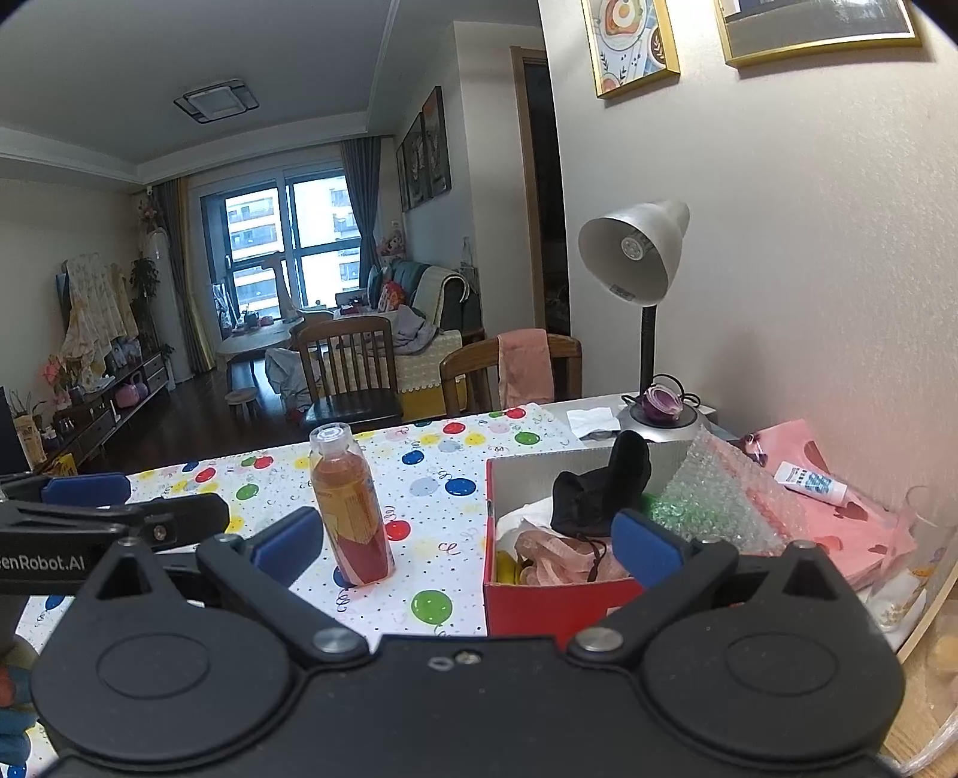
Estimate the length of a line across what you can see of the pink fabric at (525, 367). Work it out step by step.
True span ≈ 15.3 cm
Edges: (499, 371), (550, 364)
Span in pixels = √((550 − 499)² + (371 − 364)²) = 51 px
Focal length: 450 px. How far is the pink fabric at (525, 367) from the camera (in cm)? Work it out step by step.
Depth = focal length × true span ÷ span in pixels = 450 × 15.3 ÷ 51 = 135.0 cm
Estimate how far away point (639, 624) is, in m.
0.064
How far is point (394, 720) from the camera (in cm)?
4.5
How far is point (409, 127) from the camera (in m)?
3.016
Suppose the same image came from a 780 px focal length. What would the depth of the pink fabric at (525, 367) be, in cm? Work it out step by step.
Depth = focal length × true span ÷ span in pixels = 780 × 15.3 ÷ 51 = 234.0 cm
